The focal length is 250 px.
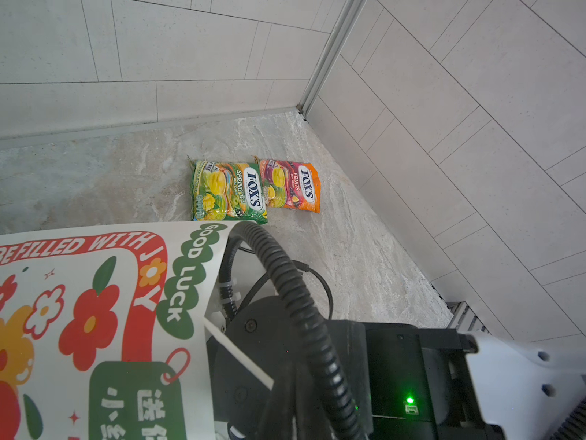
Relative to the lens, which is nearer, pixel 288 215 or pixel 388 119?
pixel 288 215

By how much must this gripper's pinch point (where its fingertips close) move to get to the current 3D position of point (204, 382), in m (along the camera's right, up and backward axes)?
(-0.035, -0.007, -0.007)

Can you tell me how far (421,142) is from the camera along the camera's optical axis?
632 mm

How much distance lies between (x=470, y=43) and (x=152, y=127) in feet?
2.207

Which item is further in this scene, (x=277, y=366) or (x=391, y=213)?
(x=391, y=213)

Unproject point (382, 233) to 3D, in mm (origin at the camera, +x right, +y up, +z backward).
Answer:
(245, -38, -673)

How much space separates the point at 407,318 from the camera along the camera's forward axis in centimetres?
55.8

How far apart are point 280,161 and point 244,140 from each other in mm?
108

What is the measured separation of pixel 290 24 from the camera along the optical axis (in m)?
0.587

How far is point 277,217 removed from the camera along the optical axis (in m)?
0.550

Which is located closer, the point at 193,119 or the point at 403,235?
the point at 193,119

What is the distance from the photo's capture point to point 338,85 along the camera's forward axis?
736 mm

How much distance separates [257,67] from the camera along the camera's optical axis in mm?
622

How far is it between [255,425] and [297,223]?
476 millimetres

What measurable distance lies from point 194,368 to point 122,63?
52.5 centimetres

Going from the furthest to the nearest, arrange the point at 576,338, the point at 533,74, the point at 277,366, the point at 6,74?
the point at 576,338 → the point at 533,74 → the point at 6,74 → the point at 277,366

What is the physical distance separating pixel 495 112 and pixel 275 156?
0.484 m

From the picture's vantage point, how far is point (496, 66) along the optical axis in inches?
19.83

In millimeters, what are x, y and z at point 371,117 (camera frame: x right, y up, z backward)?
(218, 262, -699)

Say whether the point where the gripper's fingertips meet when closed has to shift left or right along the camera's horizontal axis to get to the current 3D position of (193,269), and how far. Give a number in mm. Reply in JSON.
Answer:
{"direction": "left", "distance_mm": 48}

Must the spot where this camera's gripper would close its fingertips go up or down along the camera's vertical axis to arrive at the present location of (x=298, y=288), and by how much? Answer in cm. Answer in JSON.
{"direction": "up", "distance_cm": 3.5}

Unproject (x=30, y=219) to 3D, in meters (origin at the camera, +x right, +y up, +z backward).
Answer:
(-0.382, 0.002, -0.352)

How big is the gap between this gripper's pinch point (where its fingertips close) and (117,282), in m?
0.094

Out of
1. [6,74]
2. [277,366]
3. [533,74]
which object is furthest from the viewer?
[533,74]

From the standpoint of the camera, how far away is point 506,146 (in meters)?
0.525

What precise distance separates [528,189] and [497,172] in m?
0.062

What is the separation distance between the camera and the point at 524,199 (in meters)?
0.530
